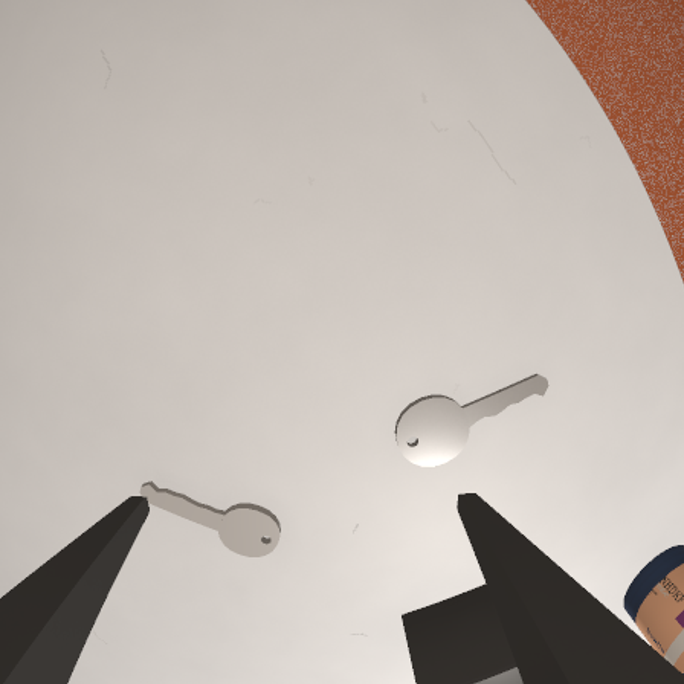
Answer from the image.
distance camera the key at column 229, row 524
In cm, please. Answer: 14.9
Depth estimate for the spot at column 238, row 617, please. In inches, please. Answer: 6.5
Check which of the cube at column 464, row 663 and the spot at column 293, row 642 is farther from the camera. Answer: spot at column 293, row 642
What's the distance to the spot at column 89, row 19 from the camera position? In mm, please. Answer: 110
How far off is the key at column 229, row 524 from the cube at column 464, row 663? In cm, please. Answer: 10.7
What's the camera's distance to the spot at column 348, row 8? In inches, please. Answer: 4.6
